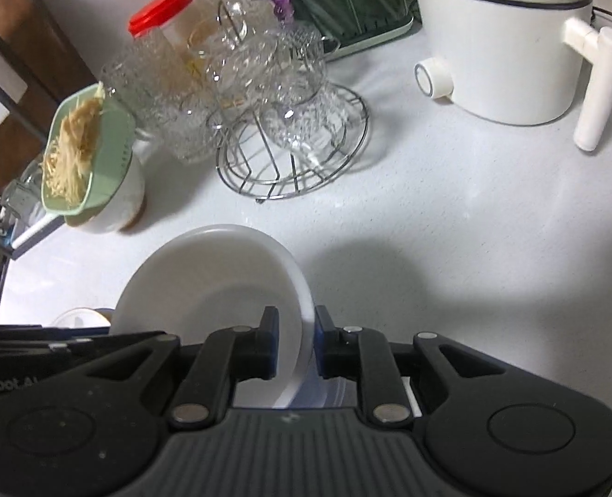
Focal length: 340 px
Please tell me the depth of the point at x=265, y=219 as seen from the camera. Use a full sentence.
Answer: As far as I can tell, the point at x=265, y=219 is 12.3 inches from the camera.
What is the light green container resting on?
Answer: It is resting on a white bowl or cup.
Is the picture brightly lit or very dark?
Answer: Fairly brightly lit
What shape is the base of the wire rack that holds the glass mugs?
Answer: The base of the wire rack is round.
From the camera, how far is the spot seen at x=213, y=279? Use a full sentence.
Answer: The camera sees the spot seen at x=213, y=279 at a depth of 7.3 inches.
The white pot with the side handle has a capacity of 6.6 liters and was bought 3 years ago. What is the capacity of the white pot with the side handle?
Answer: The white pot has a capacity of 6.6 liters.
Check which of the point at x=16, y=104 and the point at x=572, y=307 is farther from the camera. Use a full sentence.
Answer: Of the pair the point at x=16, y=104 and the point at x=572, y=307, the one farther out is the point at x=16, y=104.
